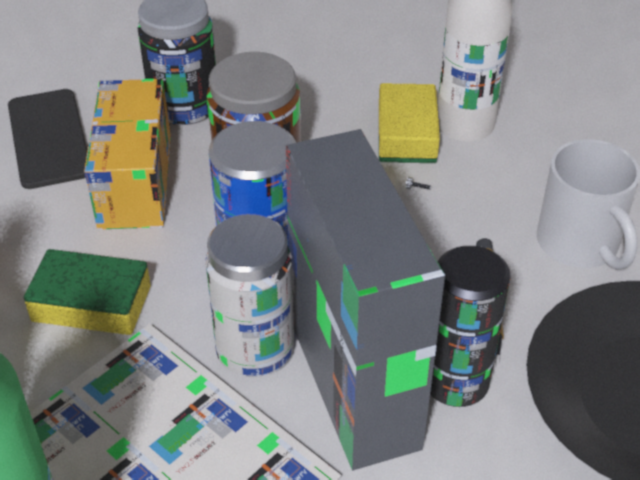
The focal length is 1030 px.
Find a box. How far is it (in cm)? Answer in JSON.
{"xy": [362, 296], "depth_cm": 63.0}
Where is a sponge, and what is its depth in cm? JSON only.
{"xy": [408, 123], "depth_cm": 100.4}
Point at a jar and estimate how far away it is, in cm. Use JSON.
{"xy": [251, 294], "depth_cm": 75.3}
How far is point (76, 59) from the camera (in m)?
1.13
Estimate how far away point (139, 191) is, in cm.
91.6
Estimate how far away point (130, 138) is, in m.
0.93
